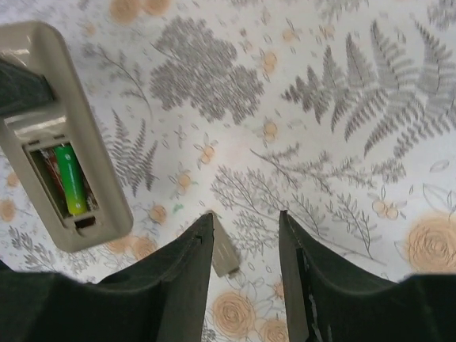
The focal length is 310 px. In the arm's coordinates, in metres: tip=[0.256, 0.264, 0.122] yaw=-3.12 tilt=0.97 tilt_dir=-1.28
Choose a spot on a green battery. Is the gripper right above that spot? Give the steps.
Green battery: pixel (70, 169)
Where the gripper would land: (298, 211)
Offset right in the image ≈ -0.103 m
Offset up in the image ≈ 0.027 m
Image right, in the arm's axes = (cos(yaw), sin(yaw)) = (cos(-3.12), sin(-3.12)) = (-1.000, -0.022)
Image up, in the arm's axes = (-sin(yaw), cos(yaw)) = (0.022, -1.000)
Move = offset right · image right + offset up · image up = -0.103 · (-1.000, -0.022) + 0.027 · (0.022, -1.000) = (0.104, -0.025) m
Target = tip + move = (0.256, 0.264) + (0.104, -0.025) = (0.360, 0.239) m
Length of the move = √(0.104² + (-0.025)²) = 0.107 m
Lined up (within 0.02 m)? 0.107 ≥ 0.02, so no
